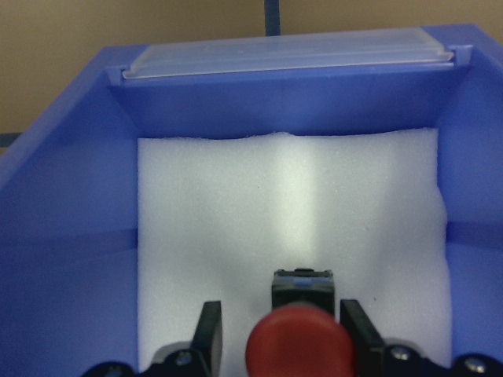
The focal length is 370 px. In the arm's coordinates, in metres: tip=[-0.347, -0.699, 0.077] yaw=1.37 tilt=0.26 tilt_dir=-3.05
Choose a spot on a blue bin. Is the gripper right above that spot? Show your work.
Blue bin: pixel (68, 176)
Spot straight below the gripper: (279, 320)
Gap right in the picture ~ -0.083 m
Gap up in the picture ~ 0.063 m
Picture right, in the arm's axes = (cos(yaw), sin(yaw)) = (cos(1.37), sin(1.37)) = (0.199, 0.980)
Picture up, in the arm's axes = (-sin(yaw), cos(yaw)) = (-0.980, 0.199)
Move = gap right * picture right + gap up * picture up = -0.083 * (0.199, 0.980) + 0.063 * (-0.980, 0.199) = (-0.078, -0.069) m
Goal = tip + move = (-0.347, -0.699) + (-0.078, -0.069) = (-0.425, -0.768) m
Distance to move = sqrt((-0.078)**2 + (-0.069)**2) = 0.104 m
Lined up (within 0.02 m)? 0.104 >= 0.02, so no
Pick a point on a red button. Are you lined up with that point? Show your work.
Red button: pixel (297, 341)
Spot straight below the gripper: (279, 320)
Gap right in the picture ~ 0.007 m
Gap up in the picture ~ -0.003 m
Picture right, in the arm's axes = (cos(yaw), sin(yaw)) = (cos(1.37), sin(1.37)) = (0.199, 0.980)
Picture up, in the arm's axes = (-sin(yaw), cos(yaw)) = (-0.980, 0.199)
Move = gap right * picture right + gap up * picture up = 0.007 * (0.199, 0.980) + (-0.003) * (-0.980, 0.199) = (0.004, 0.006) m
Goal = tip + move = (-0.347, -0.699) + (0.004, 0.006) = (-0.343, -0.693) m
Distance to move = sqrt(0.004**2 + 0.006**2) = 0.007 m
Lined up (within 0.02 m)? 0.007 < 0.02, so yes
